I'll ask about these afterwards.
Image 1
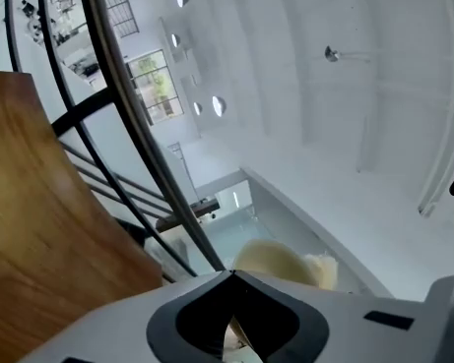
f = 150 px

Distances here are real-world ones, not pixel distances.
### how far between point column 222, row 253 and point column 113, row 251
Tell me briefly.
approx 365.0 centimeters

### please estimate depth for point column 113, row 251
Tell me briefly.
Roughly 42.1 centimeters from the viewpoint.

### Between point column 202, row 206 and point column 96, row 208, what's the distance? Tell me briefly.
Best guess: 206.5 centimeters.

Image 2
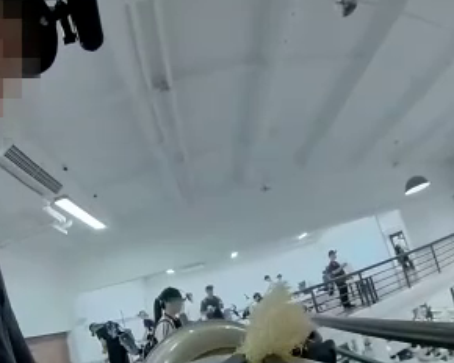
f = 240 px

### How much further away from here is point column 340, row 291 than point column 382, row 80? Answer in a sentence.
It's 127.0 centimeters deeper.

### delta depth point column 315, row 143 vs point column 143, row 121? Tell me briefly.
About 160.3 centimeters further away.

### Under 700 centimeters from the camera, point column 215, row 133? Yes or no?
Yes.

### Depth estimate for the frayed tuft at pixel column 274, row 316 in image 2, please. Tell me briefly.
9.7 centimeters or so.

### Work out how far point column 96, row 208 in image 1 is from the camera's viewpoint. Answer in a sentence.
I'd say 41.5 centimeters.

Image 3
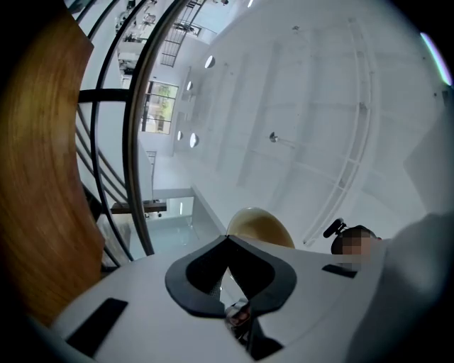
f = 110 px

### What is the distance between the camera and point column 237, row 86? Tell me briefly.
354.6 centimeters, roughly.

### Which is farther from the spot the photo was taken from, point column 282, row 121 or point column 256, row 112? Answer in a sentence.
It would be point column 256, row 112.

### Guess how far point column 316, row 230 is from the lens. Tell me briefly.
Depth: 160.3 centimeters.

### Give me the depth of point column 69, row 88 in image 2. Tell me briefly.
222.6 centimeters, roughly.

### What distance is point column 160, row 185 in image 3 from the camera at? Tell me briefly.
Somewhere near 307.8 centimeters.

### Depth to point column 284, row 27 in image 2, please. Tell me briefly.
Maybe 229.3 centimeters.

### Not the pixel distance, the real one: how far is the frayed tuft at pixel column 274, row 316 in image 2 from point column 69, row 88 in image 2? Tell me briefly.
Straight line: 288.2 centimeters.

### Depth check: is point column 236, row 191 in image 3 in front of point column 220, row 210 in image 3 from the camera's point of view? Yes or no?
No.

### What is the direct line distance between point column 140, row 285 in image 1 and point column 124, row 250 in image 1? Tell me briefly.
Best guess: 16.2 centimeters.

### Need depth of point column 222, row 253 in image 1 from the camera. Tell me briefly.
About 365.4 centimeters from the camera.

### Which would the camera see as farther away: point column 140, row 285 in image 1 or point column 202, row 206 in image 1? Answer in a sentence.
The more distant is point column 202, row 206 in image 1.

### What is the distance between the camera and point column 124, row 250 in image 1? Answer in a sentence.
Its depth is about 48.5 centimeters.

